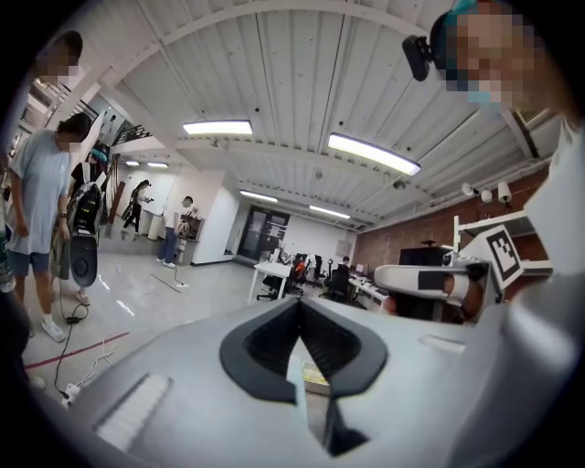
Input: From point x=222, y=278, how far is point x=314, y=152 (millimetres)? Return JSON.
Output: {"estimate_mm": 3421}
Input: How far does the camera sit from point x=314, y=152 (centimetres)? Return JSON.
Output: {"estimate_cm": 217.8}
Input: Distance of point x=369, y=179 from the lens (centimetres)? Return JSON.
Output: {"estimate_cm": 214.5}
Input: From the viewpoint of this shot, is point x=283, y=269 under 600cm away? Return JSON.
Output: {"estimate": true}
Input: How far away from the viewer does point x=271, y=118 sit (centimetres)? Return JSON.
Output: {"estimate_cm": 164.1}
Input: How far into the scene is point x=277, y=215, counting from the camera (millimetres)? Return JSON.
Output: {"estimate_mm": 4922}
